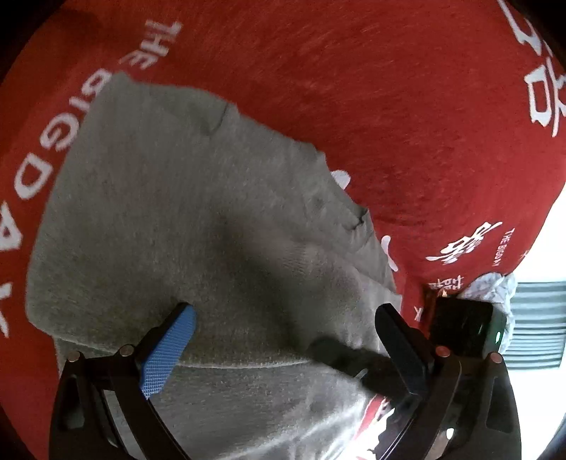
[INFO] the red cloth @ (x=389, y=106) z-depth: 14.9 cm
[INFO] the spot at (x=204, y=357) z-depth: 11.7 cm
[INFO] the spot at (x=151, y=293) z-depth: 10.0 cm
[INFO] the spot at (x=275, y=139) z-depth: 19.0 cm
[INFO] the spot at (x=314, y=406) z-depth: 18.2 cm
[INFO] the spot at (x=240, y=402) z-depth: 12.7 cm
